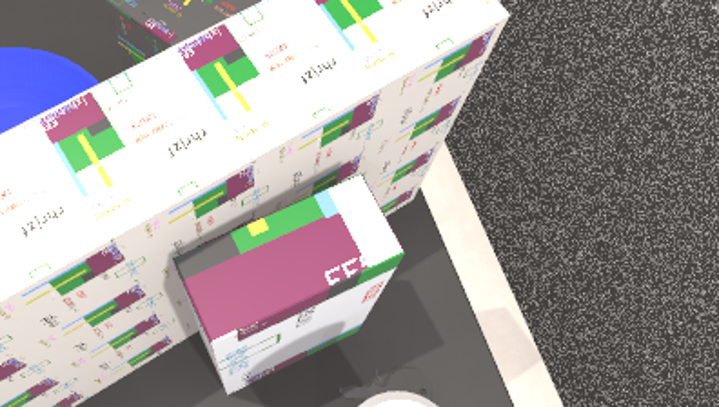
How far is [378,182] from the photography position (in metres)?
0.42

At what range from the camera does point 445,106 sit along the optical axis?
14.75 inches

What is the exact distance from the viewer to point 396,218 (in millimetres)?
509

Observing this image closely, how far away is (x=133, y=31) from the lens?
0.47m

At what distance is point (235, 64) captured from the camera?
0.968ft

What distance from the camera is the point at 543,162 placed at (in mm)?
1093

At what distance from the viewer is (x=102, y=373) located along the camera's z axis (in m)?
0.42

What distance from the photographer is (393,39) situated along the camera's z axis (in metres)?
0.31

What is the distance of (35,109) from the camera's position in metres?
0.50
